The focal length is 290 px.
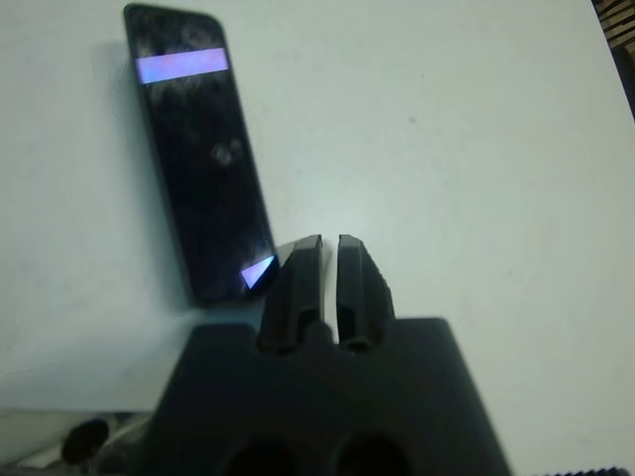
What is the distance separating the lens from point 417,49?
0.536ft

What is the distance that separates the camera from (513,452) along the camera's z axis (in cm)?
17.2

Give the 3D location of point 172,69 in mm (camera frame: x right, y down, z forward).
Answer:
(-47, -56, 89)

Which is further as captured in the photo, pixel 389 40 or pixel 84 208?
pixel 389 40

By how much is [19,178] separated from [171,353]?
0.210 feet

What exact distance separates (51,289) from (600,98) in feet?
1.504

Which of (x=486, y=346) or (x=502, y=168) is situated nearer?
(x=486, y=346)

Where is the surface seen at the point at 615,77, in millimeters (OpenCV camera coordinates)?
(345, -212, 336)

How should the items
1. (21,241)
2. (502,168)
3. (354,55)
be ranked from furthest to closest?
(502,168) > (354,55) > (21,241)

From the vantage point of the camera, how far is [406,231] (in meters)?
0.146

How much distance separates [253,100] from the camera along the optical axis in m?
0.114

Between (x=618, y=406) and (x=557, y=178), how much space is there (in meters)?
0.212

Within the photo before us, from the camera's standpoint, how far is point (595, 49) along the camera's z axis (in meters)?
0.313

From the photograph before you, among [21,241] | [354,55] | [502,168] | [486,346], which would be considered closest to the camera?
[21,241]

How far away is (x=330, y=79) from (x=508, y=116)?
14.4 cm

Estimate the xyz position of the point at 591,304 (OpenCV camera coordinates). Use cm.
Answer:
(21.9, 4.2, 24.0)

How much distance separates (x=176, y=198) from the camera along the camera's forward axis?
8.7 centimetres

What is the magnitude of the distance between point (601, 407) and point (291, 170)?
12.25 inches

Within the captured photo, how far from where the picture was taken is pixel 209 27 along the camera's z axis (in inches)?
3.77

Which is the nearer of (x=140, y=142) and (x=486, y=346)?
(x=140, y=142)

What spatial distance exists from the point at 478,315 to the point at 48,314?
18.6 cm

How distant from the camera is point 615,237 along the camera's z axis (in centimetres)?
27.9

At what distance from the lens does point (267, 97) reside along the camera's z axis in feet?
0.382
